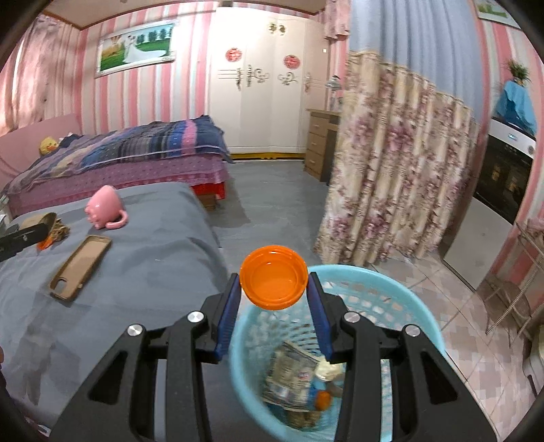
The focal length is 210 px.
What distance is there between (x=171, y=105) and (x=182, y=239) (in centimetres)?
304.2

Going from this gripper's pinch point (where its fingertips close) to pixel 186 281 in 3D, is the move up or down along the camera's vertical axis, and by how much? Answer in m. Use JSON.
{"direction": "down", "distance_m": 0.041}

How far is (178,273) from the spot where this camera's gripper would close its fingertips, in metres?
0.19

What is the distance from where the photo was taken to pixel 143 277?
246 millimetres

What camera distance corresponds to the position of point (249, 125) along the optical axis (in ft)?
7.95

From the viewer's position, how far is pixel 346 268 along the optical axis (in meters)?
0.28

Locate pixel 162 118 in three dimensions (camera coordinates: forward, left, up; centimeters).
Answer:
(248.5, 162.0, 154.1)

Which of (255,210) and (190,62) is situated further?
(190,62)

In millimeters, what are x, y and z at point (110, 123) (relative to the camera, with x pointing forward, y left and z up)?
(2180, 2449, 1510)

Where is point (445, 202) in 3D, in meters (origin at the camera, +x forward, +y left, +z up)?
(0.832, -0.924, 0.113)

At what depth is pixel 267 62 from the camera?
204.3cm

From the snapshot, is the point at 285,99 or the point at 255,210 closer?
the point at 255,210

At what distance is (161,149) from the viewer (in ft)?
3.49

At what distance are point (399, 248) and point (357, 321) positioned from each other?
44.19 inches

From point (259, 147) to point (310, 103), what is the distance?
3.065 feet

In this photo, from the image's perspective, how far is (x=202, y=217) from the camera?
445 mm

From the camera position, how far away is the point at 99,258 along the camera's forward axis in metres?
0.26

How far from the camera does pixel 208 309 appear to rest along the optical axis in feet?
0.28

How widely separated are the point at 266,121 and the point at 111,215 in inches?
98.34

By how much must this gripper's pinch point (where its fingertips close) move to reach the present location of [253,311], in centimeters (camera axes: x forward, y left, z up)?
(8.8, 2.2, -6.1)

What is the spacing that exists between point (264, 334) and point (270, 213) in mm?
1227

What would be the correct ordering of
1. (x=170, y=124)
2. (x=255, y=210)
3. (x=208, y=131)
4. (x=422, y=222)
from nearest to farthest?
(x=422, y=222)
(x=208, y=131)
(x=255, y=210)
(x=170, y=124)

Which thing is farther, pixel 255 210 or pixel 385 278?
pixel 255 210

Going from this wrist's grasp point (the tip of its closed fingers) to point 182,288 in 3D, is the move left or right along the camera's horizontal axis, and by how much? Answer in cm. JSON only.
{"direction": "left", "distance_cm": 11.6}

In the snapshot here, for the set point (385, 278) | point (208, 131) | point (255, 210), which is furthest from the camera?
point (255, 210)

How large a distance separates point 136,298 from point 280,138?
2.73m

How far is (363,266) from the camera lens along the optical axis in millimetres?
1008
